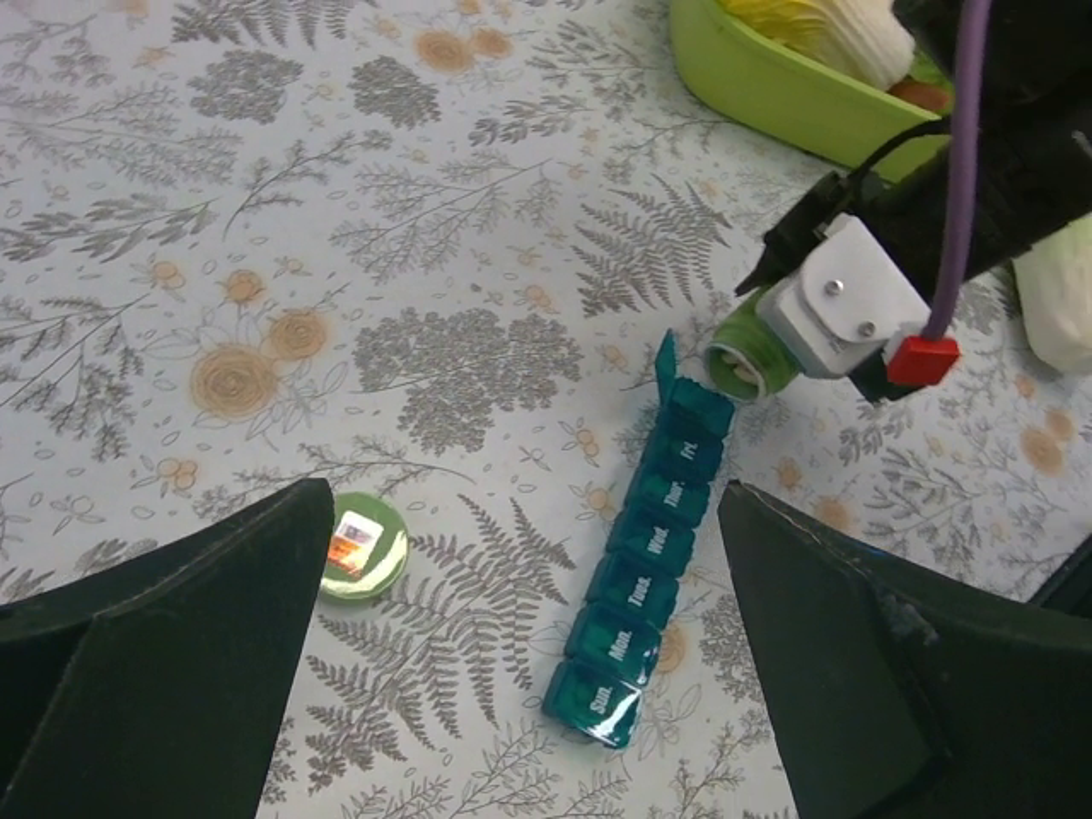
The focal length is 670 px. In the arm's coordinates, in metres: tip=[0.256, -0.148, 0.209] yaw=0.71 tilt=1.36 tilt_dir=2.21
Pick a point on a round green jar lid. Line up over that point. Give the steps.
Round green jar lid: at (369, 545)
Going straight down, the gripper lands at: (398, 629)
Gap right in the image: about -0.019 m
Gap up in the image: about 0.033 m
Image right, in the arm's axes = (cos(yaw), sin(yaw)) = (cos(0.71), sin(0.71)) = (0.758, 0.652)
Image up, in the arm's axes = (-sin(yaw), cos(yaw)) = (-0.652, 0.758)
Move = gap right * image right + gap up * image up = -0.019 * (0.758, 0.652) + 0.033 * (-0.652, 0.758) = (-0.036, 0.013) m
New position = tip + move = (0.256, -0.148) + (-0.036, 0.013) = (0.220, -0.135) m
Distance to move = sqrt((-0.036)^2 + 0.013^2) = 0.038 m
Lined up to begin with (within 0.02 m)? 0.038 >= 0.02, so no
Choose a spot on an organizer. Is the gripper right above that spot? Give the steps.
Organizer: at (611, 649)
Going straight down, the gripper lands at: (398, 629)
Gap right in the image: about 0.096 m
Gap up in the image: about -0.006 m
Image right, in the arm's axes = (cos(yaw), sin(yaw)) = (cos(0.71), sin(0.71)) = (0.758, 0.652)
Image up, in the arm's axes = (-sin(yaw), cos(yaw)) = (-0.652, 0.758)
Move = gap right * image right + gap up * image up = 0.096 * (0.758, 0.652) + (-0.006) * (-0.652, 0.758) = (0.077, 0.058) m
New position = tip + move = (0.256, -0.148) + (0.077, 0.058) = (0.333, -0.090) m
Distance to move = sqrt(0.077^2 + 0.058^2) = 0.096 m
Lined up (within 0.02 m)? 0.096 >= 0.02, so no
